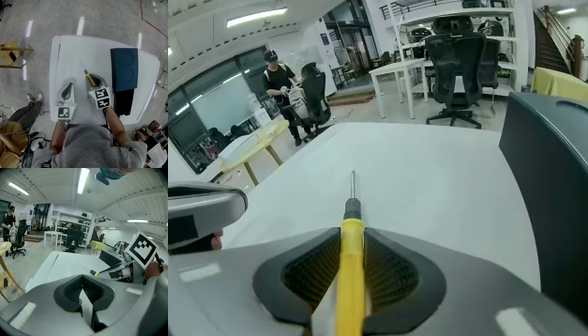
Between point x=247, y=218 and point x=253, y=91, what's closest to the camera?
point x=247, y=218
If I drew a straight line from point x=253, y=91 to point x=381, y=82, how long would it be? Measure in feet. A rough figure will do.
13 ft
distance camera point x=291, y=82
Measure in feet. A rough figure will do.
6 ft
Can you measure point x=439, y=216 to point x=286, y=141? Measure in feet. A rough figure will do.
10 ft
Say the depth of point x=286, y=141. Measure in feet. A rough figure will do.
8 ft
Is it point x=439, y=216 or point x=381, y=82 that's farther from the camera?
point x=381, y=82
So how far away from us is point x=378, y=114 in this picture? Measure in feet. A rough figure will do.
8 ft
